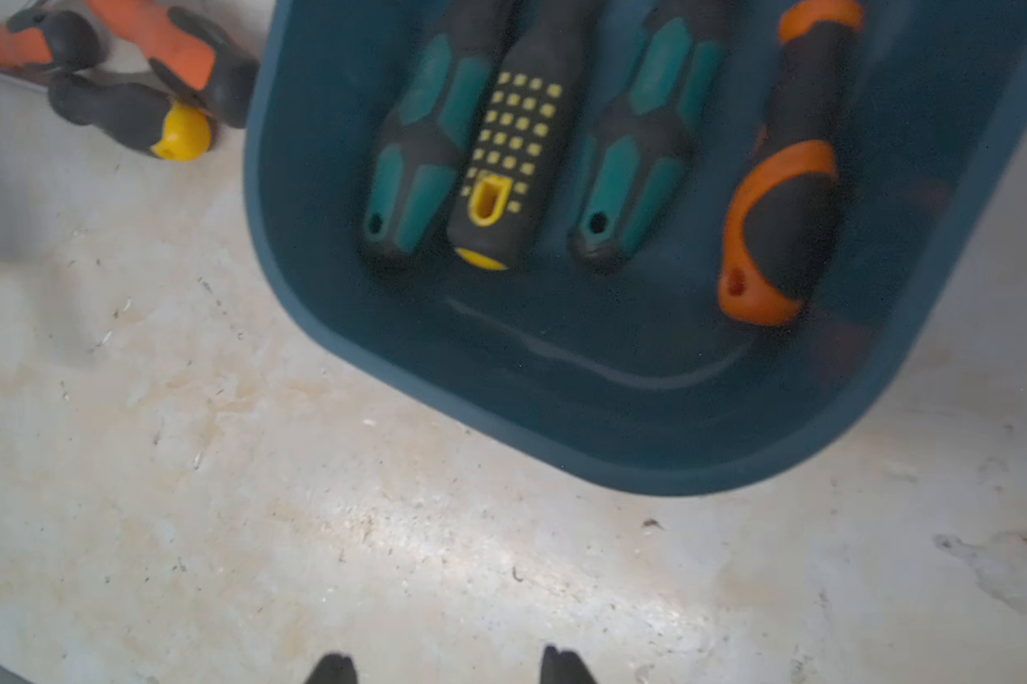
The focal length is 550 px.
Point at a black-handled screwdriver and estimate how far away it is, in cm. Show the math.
Location: (420, 146)
Endpoints: (432, 27), (500, 54)
Size in the image = sqrt((500 - 432)**2 + (54 - 27)**2) = 73 px
Physical size ~ 2.2 cm
Depth = focal length * physical size / size in the image = 550 * 2.2 / 73 = 16.6 cm
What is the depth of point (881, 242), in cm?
12.1
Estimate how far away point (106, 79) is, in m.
0.260
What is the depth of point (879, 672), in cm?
16.5
